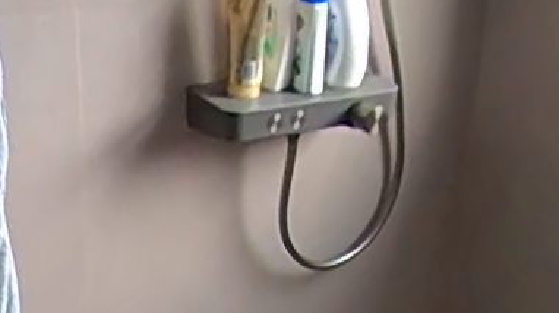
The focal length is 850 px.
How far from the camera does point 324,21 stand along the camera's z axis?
1.240m

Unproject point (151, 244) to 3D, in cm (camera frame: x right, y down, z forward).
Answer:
(-22.9, 15.8, 150.9)

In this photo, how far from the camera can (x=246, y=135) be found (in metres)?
1.193

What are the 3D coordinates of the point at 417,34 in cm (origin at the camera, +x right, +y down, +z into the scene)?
(27.1, -24.0, 167.9)

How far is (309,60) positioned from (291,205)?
0.821 feet

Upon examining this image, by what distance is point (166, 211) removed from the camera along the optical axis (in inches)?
58.68

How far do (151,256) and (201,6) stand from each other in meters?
0.503

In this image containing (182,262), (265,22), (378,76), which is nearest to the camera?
(265,22)

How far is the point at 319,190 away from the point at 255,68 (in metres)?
0.254

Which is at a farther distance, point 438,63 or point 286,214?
point 438,63

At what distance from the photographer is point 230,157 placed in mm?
1406

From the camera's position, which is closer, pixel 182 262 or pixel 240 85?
pixel 240 85

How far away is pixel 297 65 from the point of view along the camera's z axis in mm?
1252

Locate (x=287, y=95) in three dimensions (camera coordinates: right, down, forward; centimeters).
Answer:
(1.2, -9.0, 125.8)

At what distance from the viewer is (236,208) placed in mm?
1431

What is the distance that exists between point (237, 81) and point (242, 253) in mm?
365

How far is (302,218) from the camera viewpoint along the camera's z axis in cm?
137.4

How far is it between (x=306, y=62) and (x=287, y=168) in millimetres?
186

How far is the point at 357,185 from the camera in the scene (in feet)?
4.730

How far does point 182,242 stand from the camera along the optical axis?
1490 millimetres

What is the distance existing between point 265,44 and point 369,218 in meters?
0.437

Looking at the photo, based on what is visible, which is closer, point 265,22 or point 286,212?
point 265,22

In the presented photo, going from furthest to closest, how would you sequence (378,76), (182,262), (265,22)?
1. (182,262)
2. (378,76)
3. (265,22)
